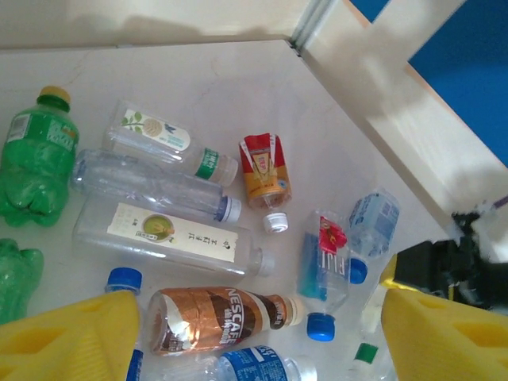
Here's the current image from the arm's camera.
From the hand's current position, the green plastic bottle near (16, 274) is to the left.
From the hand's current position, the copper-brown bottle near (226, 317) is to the left.
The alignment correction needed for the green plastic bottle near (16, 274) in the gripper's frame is 0.19 metres left and 0.09 metres down.
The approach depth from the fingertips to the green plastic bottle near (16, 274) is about 0.12 metres.
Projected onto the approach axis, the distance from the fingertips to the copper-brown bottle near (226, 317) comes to 0.13 metres.
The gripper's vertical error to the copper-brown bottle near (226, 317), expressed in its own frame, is 0.15 metres down.
